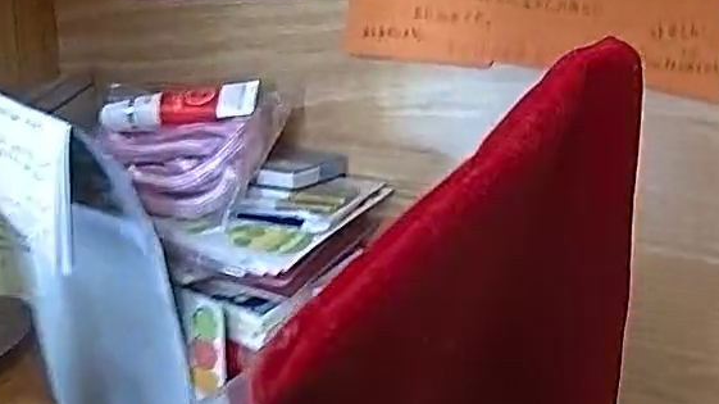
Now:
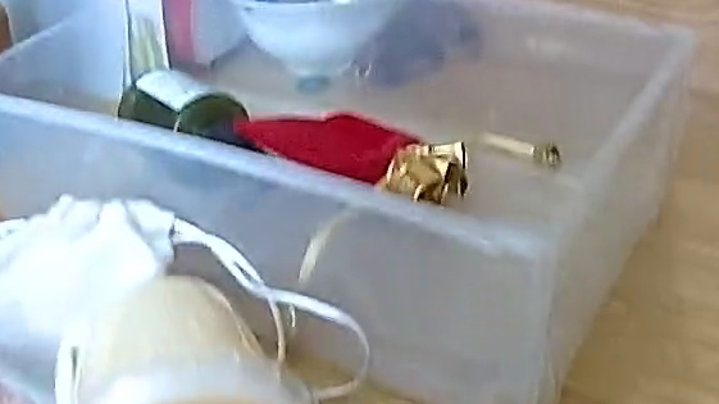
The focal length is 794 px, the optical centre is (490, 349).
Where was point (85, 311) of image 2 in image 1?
out of view
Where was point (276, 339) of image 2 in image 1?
out of view
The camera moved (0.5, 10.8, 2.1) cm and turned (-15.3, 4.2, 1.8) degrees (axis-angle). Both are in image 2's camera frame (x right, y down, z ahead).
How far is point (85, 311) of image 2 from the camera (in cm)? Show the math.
In image 1: out of view, so can't triangulate
Depth by eye ≈ 20.6 cm
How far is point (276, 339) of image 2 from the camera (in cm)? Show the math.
In image 1: out of view, so can't triangulate
Depth by eye ≈ 25.5 cm
